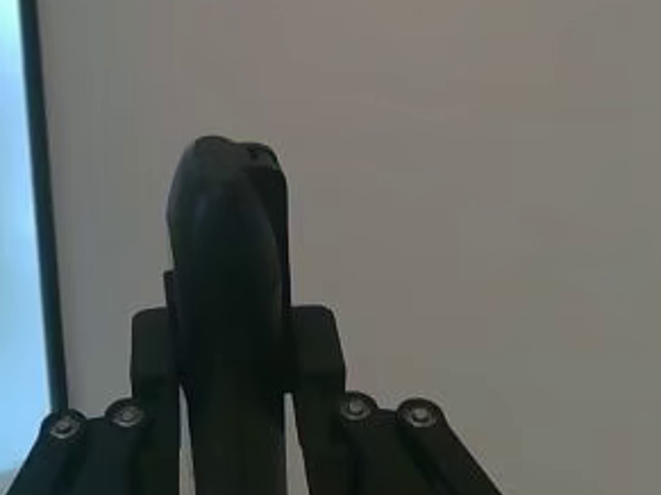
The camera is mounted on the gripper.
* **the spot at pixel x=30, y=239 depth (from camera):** 1067 millimetres.
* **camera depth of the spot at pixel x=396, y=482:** 141 millimetres.
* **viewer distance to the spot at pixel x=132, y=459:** 142 millimetres.
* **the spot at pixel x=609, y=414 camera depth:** 524 millimetres.
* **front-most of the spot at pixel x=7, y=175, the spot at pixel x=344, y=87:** The spot at pixel x=344, y=87.
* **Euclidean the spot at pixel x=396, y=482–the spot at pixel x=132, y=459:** 41 millimetres.
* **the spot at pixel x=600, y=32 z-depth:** 487 millimetres.
